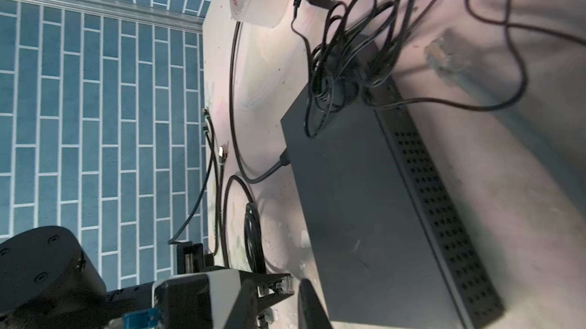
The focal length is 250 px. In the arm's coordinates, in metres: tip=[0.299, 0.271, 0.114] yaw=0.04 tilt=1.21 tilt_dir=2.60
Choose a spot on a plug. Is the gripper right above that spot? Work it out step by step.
Plug: pixel (283, 286)
Where the gripper would land: (407, 260)
Gap right in the picture ≈ -0.112 m
Gap up in the picture ≈ -0.053 m
Picture right, in the arm's axes = (cos(yaw), sin(yaw)) = (cos(0.04), sin(0.04)) = (0.999, 0.040)
Picture up, in the arm's axes = (-sin(yaw), cos(yaw)) = (-0.040, 0.999)
Move = gap right * picture right + gap up * picture up = -0.112 * (0.999, 0.040) + (-0.053) * (-0.040, 0.999) = (-0.110, -0.057) m
New position = tip + move = (0.299, 0.271) + (-0.110, -0.057) = (0.189, 0.214) m
Distance to move = sqrt((-0.110)^2 + (-0.057)^2) = 0.124 m
Lined up (within 0.02 m)? 0.124 >= 0.02, so no
